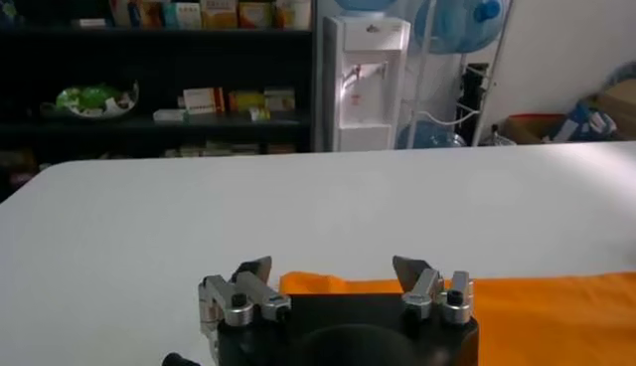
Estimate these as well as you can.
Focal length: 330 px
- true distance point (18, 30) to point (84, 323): 1.51 m
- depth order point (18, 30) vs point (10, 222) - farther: point (18, 30)
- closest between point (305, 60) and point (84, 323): point (84, 323)
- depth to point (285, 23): 1.33 m
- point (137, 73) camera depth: 1.51 m
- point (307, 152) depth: 1.66 m
